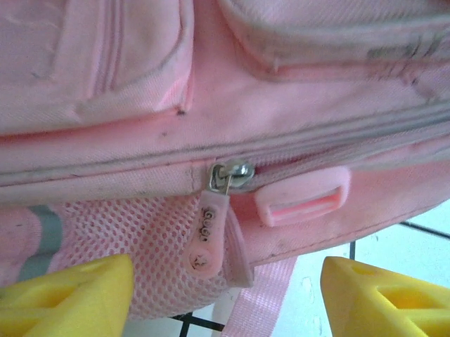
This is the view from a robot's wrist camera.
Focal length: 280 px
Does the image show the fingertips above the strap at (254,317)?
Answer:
Yep
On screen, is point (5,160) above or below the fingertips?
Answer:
Above
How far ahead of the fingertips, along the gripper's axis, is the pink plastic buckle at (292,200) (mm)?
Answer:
14mm
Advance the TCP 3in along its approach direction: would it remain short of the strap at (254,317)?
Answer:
Nope
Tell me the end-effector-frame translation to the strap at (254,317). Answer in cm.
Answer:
Right by 1.6cm, down by 7.8cm, forward by 3.8cm
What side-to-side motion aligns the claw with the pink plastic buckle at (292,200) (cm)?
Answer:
Right by 2.3cm
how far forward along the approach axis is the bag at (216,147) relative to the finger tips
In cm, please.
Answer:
2.6cm
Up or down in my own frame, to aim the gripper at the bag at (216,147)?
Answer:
Up
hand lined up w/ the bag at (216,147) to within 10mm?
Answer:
Nope
